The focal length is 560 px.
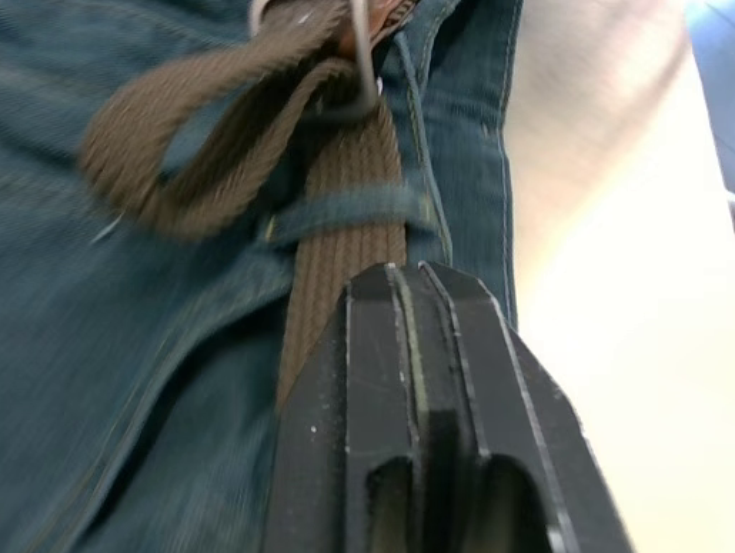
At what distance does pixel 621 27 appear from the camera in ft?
1.10

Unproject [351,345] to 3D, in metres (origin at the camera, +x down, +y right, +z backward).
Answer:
(0.008, -0.002, -0.067)

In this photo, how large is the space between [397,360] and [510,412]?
0.045 ft

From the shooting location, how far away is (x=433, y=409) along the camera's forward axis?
0.06 metres

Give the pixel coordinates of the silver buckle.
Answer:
[308,6]

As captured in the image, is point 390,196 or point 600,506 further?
point 390,196

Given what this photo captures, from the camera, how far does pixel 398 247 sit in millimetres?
104

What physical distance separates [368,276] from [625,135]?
266 mm

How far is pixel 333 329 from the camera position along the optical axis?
0.07m

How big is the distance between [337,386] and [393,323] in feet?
0.04

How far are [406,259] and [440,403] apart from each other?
0.05 meters

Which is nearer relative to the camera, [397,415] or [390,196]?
[397,415]

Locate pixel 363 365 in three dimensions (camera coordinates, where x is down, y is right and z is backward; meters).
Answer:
(0.010, -0.001, -0.065)

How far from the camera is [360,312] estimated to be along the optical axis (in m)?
0.07

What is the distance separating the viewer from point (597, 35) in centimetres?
32.6

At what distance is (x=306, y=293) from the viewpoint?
0.338ft

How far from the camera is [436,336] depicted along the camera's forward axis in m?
0.07
